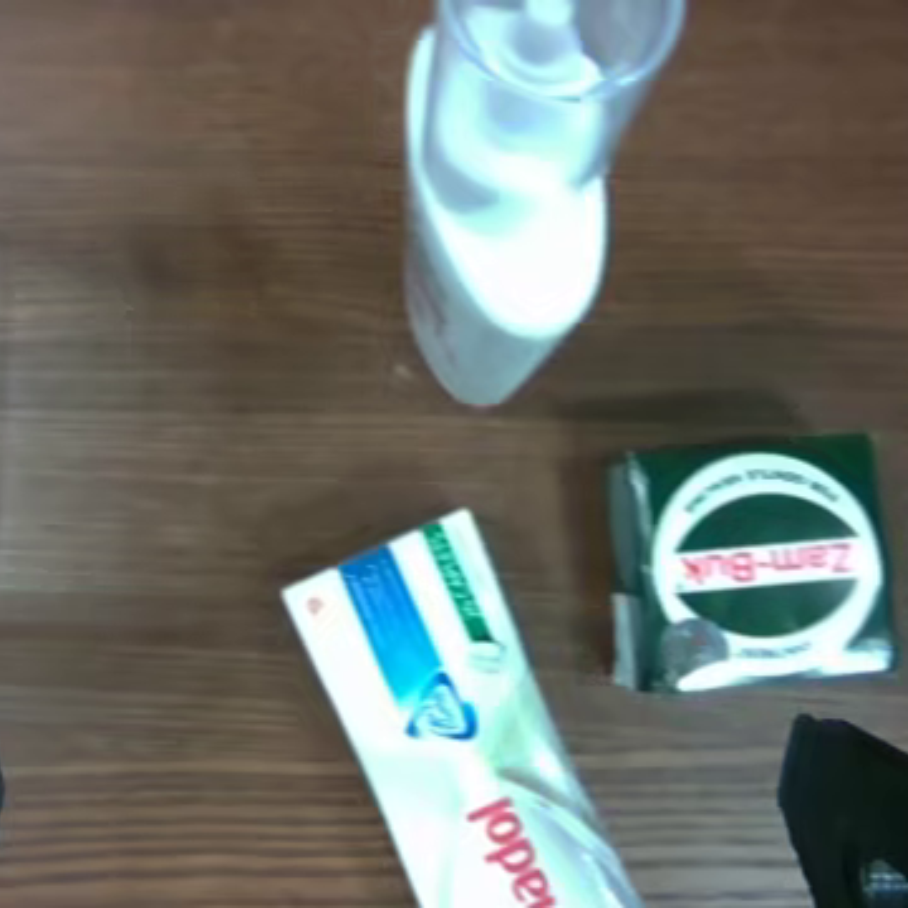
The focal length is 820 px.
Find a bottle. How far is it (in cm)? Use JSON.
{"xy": [533, 71], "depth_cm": 10.3}
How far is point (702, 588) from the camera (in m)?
0.204
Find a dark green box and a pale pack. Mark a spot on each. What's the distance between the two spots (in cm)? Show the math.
Dark green box: pixel (747, 528), depth ≈ 20.6 cm
Pale pack: pixel (404, 621), depth ≈ 19.8 cm
Gap in the image plane ≈ 8.9 cm
Depth gap = 20.6 − 19.8 = 0.8 cm
Straight-line distance = √(gap in the image plane² + depth gap²) = √(8.9² + 0.8²) = 8.9 cm
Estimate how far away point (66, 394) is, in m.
0.231
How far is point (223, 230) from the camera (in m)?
0.237
